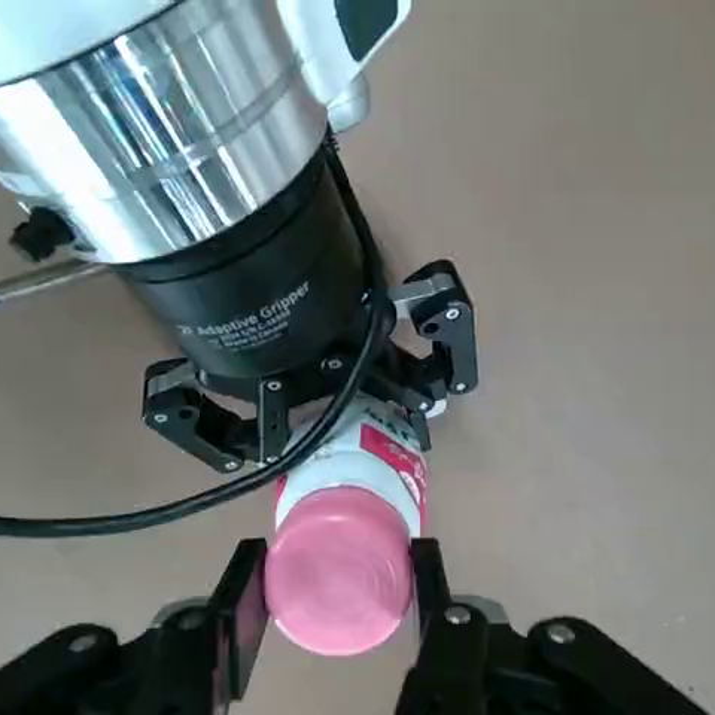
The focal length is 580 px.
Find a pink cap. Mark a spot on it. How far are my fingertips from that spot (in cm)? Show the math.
Where the fingertips would meet: at (342, 562), depth ≈ 15.6 cm
Pink cap: at (338, 583), depth ≈ 14.7 cm
Forward = object depth − fingertip depth = 14.7 − 15.6 = -0.9 cm
Right of the fingertips ≈ -0.1 cm
Down from the fingertips ≈ 0.2 cm
Total distance = √(forward² + right² + down²) = √((-0.9)² + (-0.1)² + 0.2²) = 0.9 cm
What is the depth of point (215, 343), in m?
0.178
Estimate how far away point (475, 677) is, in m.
0.086
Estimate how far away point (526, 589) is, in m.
0.362
